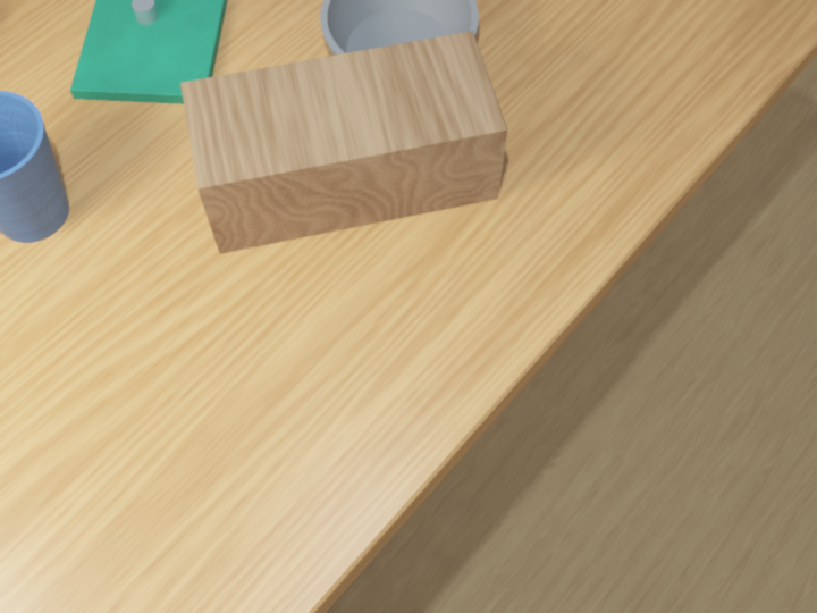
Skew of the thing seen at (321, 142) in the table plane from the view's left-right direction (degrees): 13 deg
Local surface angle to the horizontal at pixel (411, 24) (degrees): 0 deg
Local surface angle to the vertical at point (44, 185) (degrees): 7 deg
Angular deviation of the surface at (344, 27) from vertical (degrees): 26 deg
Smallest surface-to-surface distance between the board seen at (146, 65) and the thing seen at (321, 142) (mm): 42 mm
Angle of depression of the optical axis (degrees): 62 deg
